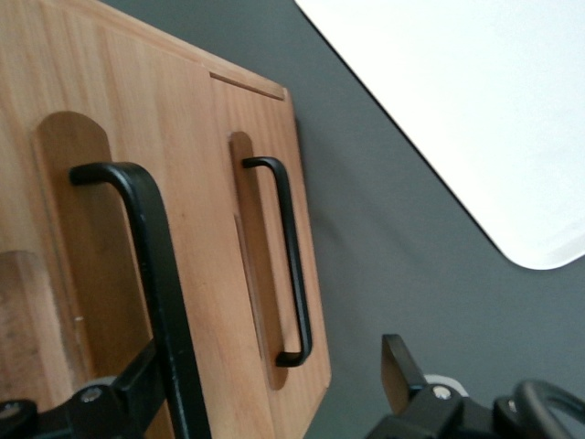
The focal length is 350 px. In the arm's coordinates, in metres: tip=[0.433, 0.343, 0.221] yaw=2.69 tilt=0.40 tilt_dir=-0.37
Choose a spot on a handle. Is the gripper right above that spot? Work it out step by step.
Handle: pixel (285, 358)
Going straight down, the gripper lands at: (376, 234)
Error right in the image ~ -0.047 m
Error up in the image ~ -0.079 m
Image right, in the arm's axes = (cos(yaw), sin(yaw)) = (cos(2.69), sin(2.69)) = (-0.900, 0.436)
Image up, in the arm's axes = (-sin(yaw), cos(yaw)) = (-0.436, -0.900)
Move = error right * image right + error up * image up = -0.047 * (-0.900, 0.436) + (-0.079) * (-0.436, -0.900) = (0.077, 0.051) m
Goal = tip + move = (0.433, 0.343) + (0.077, 0.051) = (0.510, 0.394) m
Length of the move = sqrt(0.077**2 + 0.051**2) = 0.092 m
Lined up (within 0.02 m)? 0.092 >= 0.02, so no
